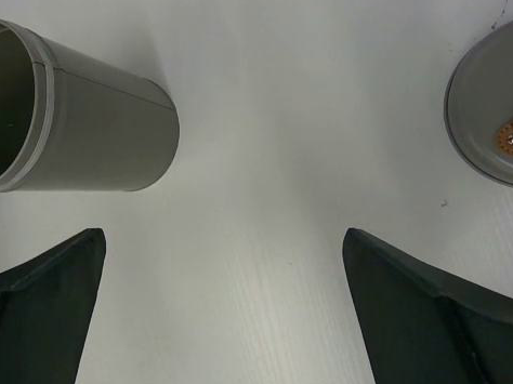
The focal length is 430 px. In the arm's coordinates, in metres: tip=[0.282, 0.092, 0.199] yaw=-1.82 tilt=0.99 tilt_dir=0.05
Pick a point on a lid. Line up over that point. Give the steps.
Lid: pixel (508, 68)
Going straight down, the gripper lands at: (329, 220)
Gap right in the image ≈ 0.117 m
Gap up in the image ≈ 0.094 m
Image right, in the arm's axes = (cos(yaw), sin(yaw)) = (cos(-1.82), sin(-1.82)) = (-0.247, -0.969)
Image up, in the arm's axes = (-sin(yaw), cos(yaw)) = (0.969, -0.247)
Move = gap right × image right + gap up × image up = 0.117 × (-0.247, -0.969) + 0.094 × (0.969, -0.247) = (0.062, -0.137) m
Goal = tip + move = (0.282, 0.092) + (0.062, -0.137) = (0.344, -0.045) m
Length of the move = √(0.062² + (-0.137)²) = 0.150 m
Already lined up (within 0.02 m)? 0.150 ≥ 0.02, so no
